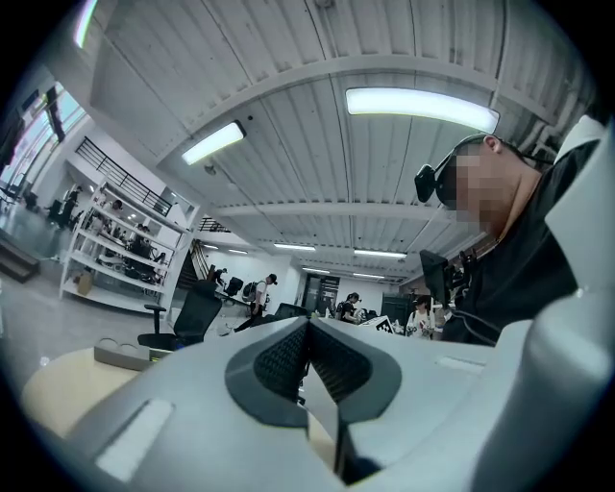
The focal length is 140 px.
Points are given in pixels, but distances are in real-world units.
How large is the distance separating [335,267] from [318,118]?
4648 millimetres

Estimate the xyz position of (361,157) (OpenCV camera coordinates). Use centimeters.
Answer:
(65.3, -107.4, 153.6)

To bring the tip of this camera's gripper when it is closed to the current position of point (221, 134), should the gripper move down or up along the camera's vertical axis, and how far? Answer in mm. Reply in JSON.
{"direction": "up", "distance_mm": 1202}

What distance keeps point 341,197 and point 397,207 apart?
932 mm

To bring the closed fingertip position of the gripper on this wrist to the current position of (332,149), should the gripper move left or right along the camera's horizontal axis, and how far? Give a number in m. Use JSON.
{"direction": "right", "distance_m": 0.282}

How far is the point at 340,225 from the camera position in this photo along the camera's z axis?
10.385 feet

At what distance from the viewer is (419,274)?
4223 millimetres

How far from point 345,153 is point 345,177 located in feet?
1.289

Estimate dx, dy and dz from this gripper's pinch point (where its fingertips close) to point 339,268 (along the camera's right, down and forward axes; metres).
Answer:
(1.161, 0.790, 5.093)

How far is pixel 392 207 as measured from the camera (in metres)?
2.120

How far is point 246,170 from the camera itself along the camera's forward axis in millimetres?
2131

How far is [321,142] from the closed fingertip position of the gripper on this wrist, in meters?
1.866

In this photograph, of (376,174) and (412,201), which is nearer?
(376,174)

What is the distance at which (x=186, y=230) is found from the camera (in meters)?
2.407

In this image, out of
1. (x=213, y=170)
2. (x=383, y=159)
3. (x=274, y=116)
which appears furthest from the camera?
(x=213, y=170)

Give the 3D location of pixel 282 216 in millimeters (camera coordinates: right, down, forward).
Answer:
(-585, -686, 3355)

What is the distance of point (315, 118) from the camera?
4.000 feet

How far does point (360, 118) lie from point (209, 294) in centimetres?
235.4

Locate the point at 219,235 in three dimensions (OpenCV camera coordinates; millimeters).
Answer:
(-3718, -412, 5563)

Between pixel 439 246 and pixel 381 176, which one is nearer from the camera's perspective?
pixel 381 176

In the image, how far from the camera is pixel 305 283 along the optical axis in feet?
18.210

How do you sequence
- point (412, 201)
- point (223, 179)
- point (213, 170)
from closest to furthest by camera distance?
point (213, 170) < point (412, 201) < point (223, 179)

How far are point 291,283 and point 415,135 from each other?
205.42 inches

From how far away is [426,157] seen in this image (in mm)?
1228

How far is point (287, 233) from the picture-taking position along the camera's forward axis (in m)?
4.237

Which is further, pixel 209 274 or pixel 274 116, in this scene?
pixel 209 274

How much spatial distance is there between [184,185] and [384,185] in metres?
4.013
